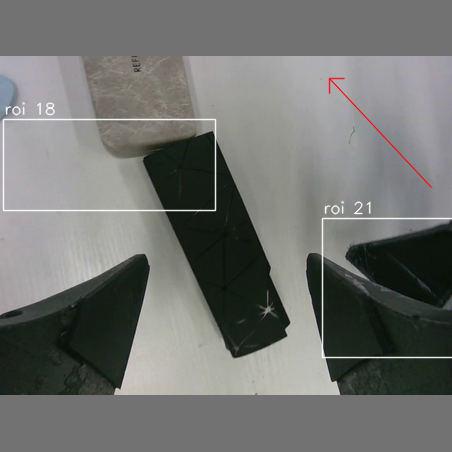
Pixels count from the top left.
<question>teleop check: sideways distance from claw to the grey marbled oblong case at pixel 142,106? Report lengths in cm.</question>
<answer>left by 6cm</answer>
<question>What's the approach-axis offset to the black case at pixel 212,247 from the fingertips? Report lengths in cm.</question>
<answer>3cm</answer>
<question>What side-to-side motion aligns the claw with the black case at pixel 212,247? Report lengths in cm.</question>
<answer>left by 1cm</answer>
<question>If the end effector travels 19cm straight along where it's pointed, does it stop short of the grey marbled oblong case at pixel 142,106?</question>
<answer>no</answer>
